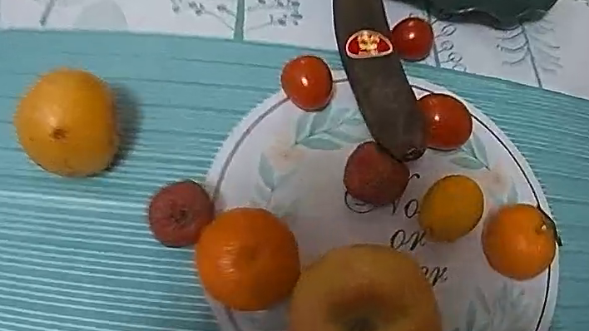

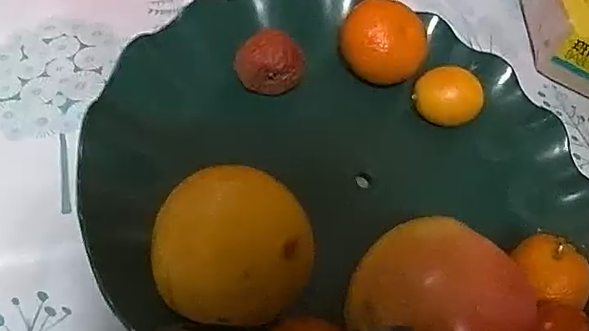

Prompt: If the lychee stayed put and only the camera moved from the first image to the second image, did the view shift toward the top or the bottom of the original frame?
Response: the bottom

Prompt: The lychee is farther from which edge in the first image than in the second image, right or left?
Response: left

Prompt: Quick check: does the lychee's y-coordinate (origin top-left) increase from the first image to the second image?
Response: no

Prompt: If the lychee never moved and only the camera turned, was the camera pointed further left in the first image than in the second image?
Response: yes

